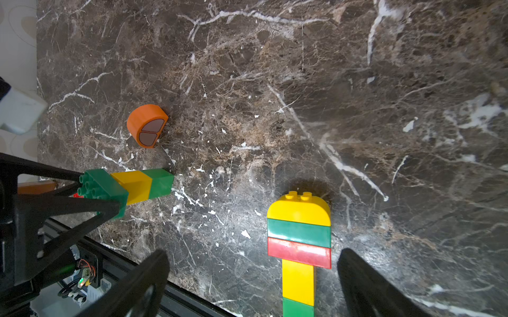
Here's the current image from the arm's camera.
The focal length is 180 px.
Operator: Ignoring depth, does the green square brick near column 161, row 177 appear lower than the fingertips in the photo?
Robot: No.
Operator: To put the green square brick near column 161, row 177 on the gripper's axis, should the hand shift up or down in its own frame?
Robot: To aim directly at the green square brick near column 161, row 177, the end effector must shift, in its own frame, down.
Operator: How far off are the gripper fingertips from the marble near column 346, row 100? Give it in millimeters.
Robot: The straight-line distance between the gripper tips and the marble near column 346, row 100 is 171 mm.
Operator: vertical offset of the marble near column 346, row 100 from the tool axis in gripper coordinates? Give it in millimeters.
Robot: The up/down offset of the marble near column 346, row 100 from the tool axis, in gripper coordinates, is 54 mm up.
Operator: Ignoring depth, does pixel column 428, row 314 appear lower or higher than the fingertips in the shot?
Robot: In the shot, pixel column 428, row 314 appears lower than the fingertips.
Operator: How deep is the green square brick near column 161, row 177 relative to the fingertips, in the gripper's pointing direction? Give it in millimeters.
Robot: The fingertips would draw even with the green square brick near column 161, row 177 after a forward move of 167 mm.
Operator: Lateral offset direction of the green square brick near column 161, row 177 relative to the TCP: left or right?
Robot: The green square brick near column 161, row 177 lies to the gripper's left.
